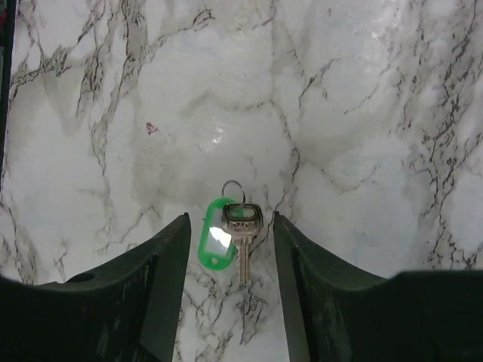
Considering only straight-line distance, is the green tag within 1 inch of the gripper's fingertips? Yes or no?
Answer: No
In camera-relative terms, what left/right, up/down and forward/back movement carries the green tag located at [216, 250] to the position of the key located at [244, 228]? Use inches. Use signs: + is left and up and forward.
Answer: (-0.7, 0.6, -0.5)
